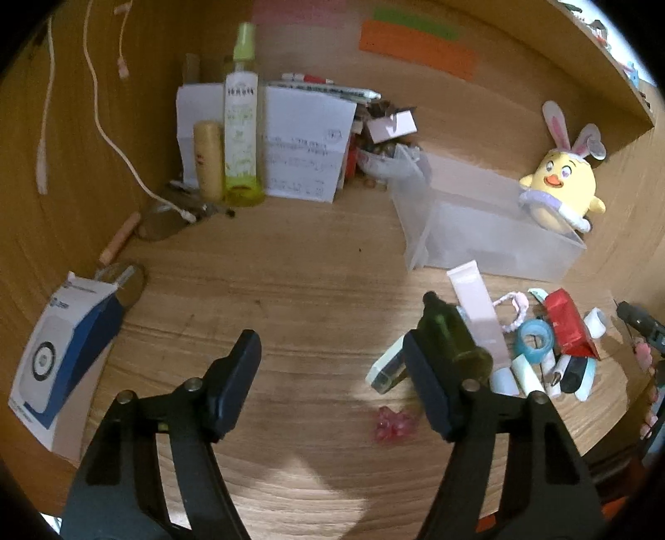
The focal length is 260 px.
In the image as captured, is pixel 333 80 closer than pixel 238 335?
No

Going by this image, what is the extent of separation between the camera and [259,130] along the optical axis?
24.7cm

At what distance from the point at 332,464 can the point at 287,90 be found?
1.066 ft

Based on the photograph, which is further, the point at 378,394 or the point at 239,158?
the point at 239,158

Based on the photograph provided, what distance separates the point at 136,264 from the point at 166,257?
0.034 metres

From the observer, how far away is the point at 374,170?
0.351m

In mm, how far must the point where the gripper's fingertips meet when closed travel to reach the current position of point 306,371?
44

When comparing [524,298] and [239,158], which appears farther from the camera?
[239,158]

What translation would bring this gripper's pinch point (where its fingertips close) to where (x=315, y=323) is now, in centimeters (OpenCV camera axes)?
(-1.3, 0.5, 5.4)

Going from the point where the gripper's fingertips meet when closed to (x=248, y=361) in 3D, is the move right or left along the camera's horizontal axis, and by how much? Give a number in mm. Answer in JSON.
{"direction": "left", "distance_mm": 33}

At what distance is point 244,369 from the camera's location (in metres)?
0.087

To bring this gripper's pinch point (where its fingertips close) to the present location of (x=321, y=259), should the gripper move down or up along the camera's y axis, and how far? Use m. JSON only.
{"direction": "up", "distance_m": 0.044}

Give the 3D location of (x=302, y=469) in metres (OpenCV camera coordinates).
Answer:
(-0.017, 0.110, 0.109)

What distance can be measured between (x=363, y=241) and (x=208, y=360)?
0.187 m

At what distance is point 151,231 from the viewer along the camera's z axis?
9.18 inches

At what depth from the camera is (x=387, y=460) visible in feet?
0.383

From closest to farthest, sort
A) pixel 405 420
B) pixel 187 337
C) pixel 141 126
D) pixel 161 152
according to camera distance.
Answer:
1. pixel 405 420
2. pixel 187 337
3. pixel 141 126
4. pixel 161 152

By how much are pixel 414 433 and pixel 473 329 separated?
0.098 meters

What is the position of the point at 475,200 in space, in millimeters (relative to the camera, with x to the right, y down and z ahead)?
(223, -110, 347)

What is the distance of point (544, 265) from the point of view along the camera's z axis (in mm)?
237

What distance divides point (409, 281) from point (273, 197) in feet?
0.650

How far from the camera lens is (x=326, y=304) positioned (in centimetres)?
19.9

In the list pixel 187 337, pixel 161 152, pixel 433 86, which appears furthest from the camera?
pixel 433 86

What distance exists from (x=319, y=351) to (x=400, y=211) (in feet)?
0.617

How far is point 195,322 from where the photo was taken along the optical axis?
0.169 meters

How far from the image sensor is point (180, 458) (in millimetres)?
42

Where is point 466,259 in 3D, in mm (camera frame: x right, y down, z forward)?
(136, -11, 236)
